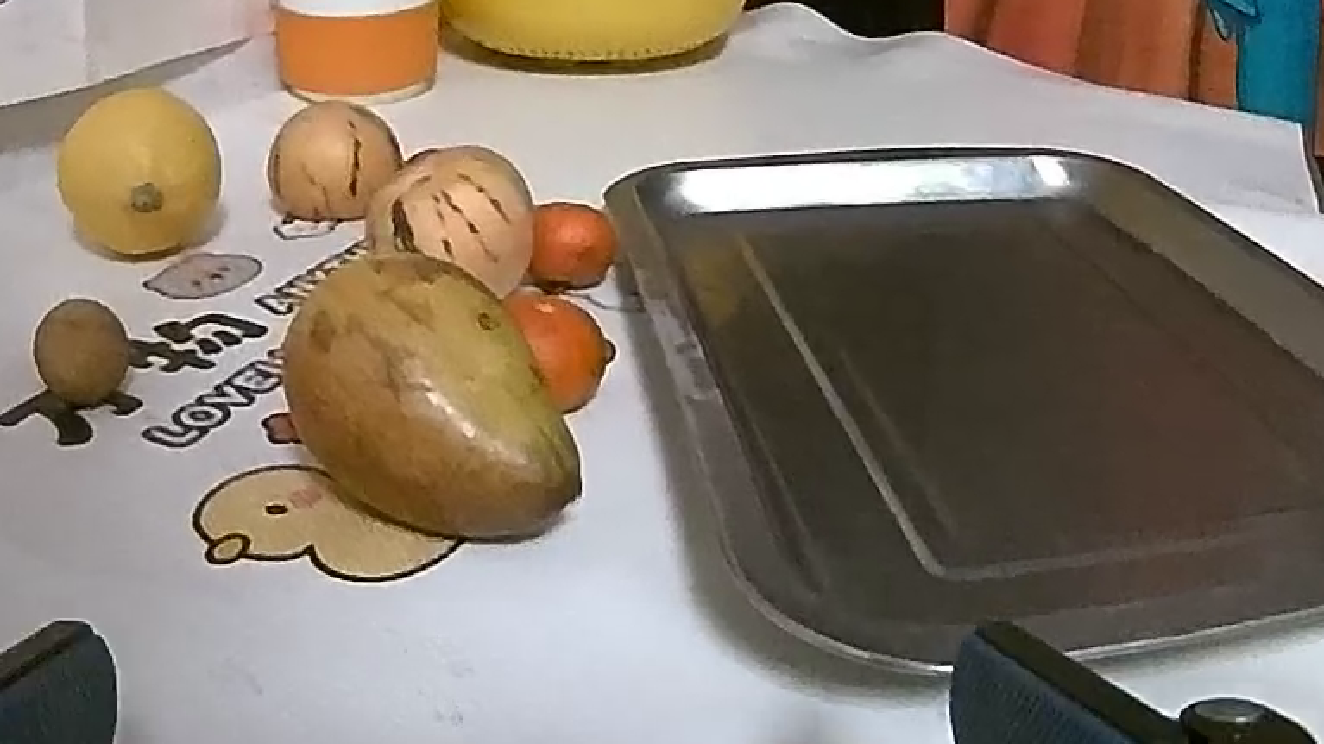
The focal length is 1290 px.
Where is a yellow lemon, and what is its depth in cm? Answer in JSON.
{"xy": [138, 166], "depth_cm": 39.7}
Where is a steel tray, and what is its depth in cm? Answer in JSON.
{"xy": [964, 384], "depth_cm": 32.5}
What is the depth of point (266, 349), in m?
0.357
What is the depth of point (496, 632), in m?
0.241
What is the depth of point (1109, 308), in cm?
36.7
